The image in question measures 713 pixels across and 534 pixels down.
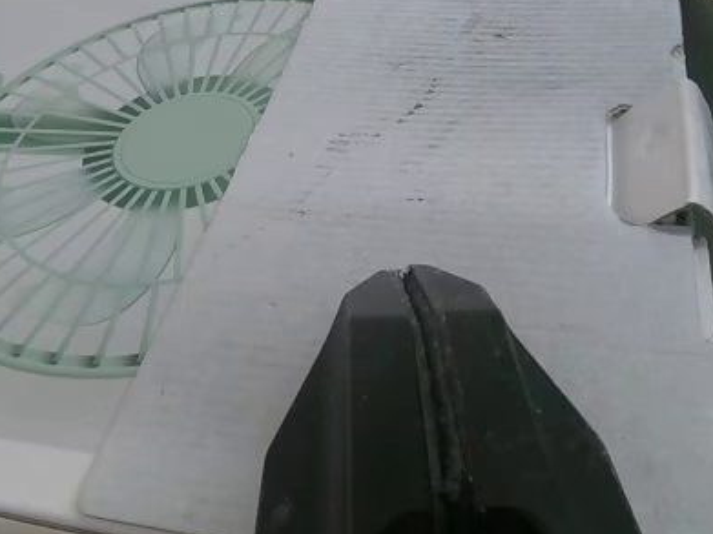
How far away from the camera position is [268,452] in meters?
0.069

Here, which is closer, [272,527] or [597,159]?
[272,527]

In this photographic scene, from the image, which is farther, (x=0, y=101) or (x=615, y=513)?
(x=0, y=101)

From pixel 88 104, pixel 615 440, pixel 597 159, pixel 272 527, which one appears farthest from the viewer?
pixel 88 104

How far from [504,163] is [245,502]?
0.231 feet

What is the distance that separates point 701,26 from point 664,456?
0.344ft

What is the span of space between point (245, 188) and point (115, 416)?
0.045m

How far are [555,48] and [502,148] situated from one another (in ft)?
0.108

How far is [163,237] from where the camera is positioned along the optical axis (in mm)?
124

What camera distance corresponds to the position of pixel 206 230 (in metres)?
0.121

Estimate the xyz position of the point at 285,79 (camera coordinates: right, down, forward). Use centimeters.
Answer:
(-1.5, -3.9, 14.8)

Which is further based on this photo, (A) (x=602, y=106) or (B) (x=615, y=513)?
(A) (x=602, y=106)

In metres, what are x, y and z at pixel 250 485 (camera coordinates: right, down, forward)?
(-0.013, 0.027, 0.091)

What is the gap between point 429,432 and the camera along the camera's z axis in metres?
0.066

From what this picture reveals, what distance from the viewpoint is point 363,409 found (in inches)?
2.63

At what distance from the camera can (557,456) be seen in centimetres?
6.5

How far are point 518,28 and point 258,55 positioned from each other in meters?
0.057

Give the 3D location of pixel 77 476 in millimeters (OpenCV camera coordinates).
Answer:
(-37, 28, 96)

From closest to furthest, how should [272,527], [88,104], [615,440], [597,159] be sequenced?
[272,527]
[615,440]
[597,159]
[88,104]

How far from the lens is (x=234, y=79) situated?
15.5cm

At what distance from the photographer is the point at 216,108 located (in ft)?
0.488

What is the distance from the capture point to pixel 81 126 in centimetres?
15.2

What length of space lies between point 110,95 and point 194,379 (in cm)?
8.3
